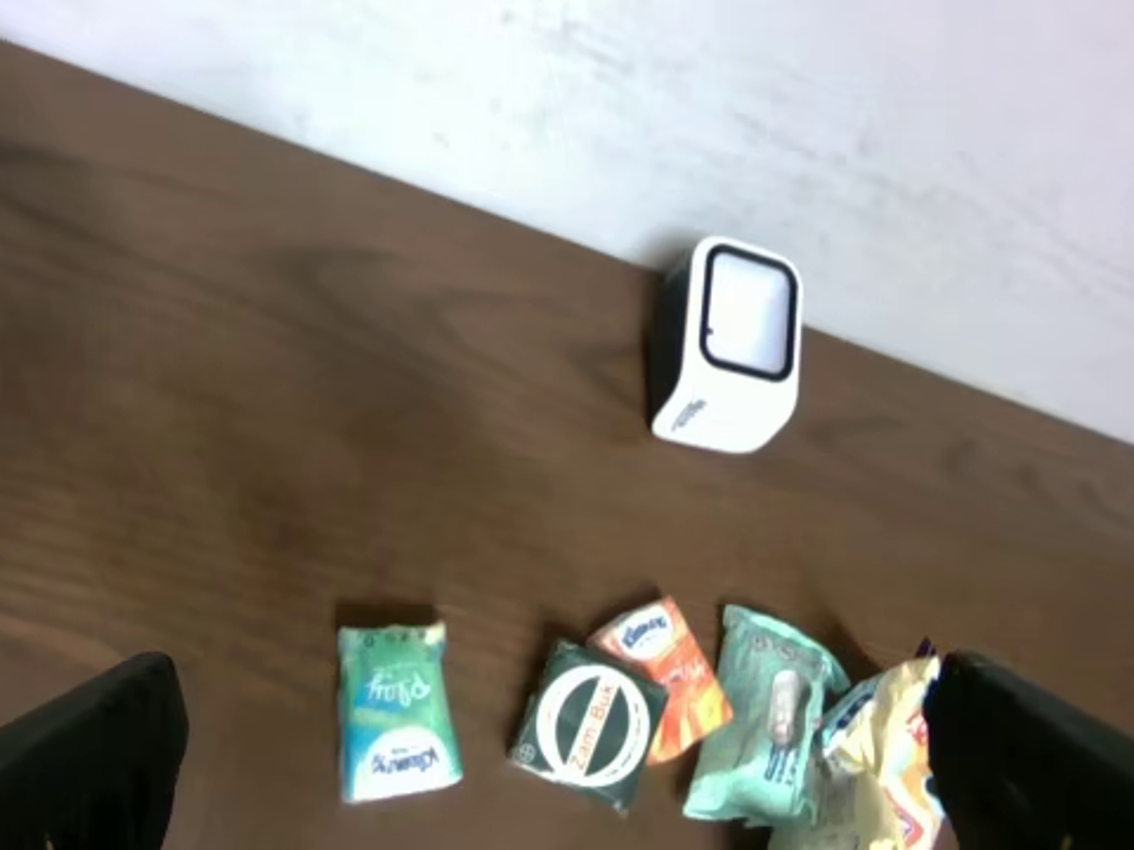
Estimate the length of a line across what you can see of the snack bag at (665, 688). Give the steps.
Actual size ≈ 7.1 cm
Opposite edges: (629, 615), (692, 742)
Apparent size = √((692 - 629)² + (742 - 615)²) = 142 px
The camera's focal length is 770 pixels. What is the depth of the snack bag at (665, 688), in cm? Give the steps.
Distance from the camera = focal length · actual size / apparent size = 770 · 7.1 / 142 = 38.5 cm
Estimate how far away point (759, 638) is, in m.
0.440
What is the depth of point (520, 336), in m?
0.506
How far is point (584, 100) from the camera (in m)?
0.464
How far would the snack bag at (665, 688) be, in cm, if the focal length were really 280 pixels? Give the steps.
Distance from the camera = focal length · actual size / apparent size = 280 · 7.1 / 142 = 14.0 cm
